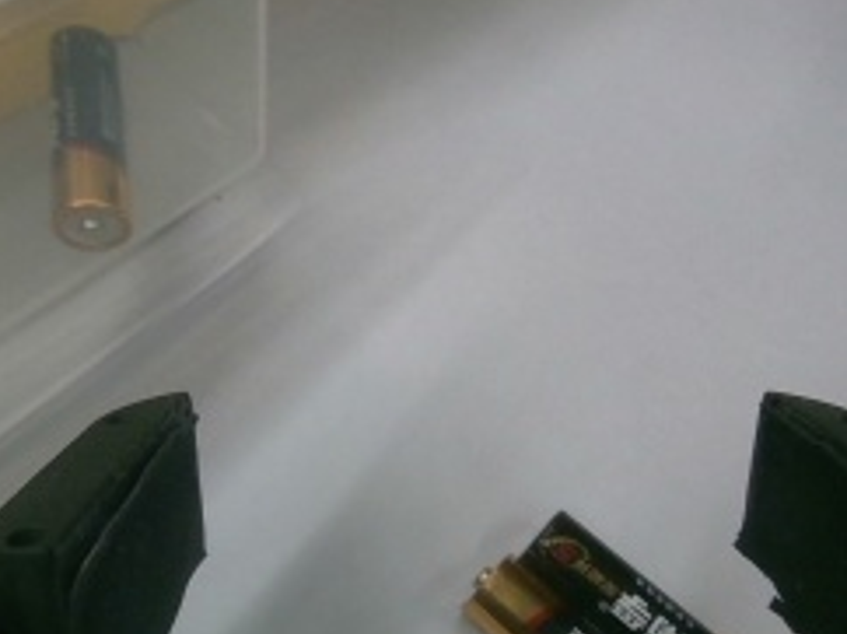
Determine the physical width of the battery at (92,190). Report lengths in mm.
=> 12
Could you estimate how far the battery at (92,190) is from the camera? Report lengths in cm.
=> 13.7
